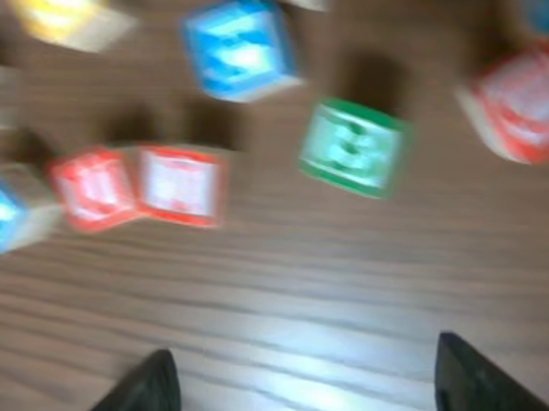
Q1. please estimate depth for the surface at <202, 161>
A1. Depth: 18.9 centimeters.

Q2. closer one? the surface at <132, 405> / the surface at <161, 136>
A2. Going with the surface at <132, 405>.

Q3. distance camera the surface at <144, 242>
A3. Around 23.5 centimeters.

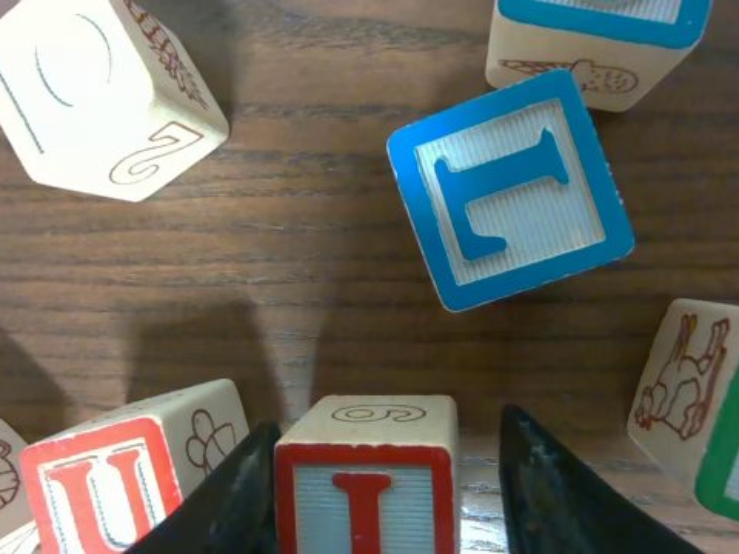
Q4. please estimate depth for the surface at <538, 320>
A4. Depth: 10.4 centimeters.

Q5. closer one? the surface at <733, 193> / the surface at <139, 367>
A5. Going with the surface at <733, 193>.

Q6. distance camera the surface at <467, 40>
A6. Around 10.6 centimeters.

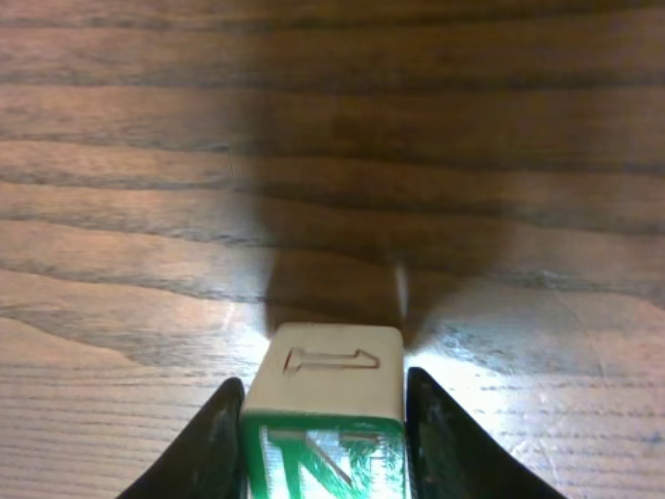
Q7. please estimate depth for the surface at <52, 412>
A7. Depth: 12.9 centimeters.

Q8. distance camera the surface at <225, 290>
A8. Around 10.8 centimeters.

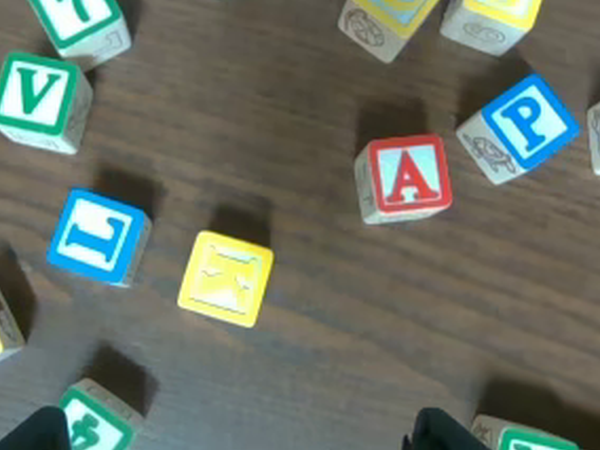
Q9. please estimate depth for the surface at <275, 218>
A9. Depth: 29.3 centimeters.

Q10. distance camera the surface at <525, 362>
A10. Around 29.7 centimeters.

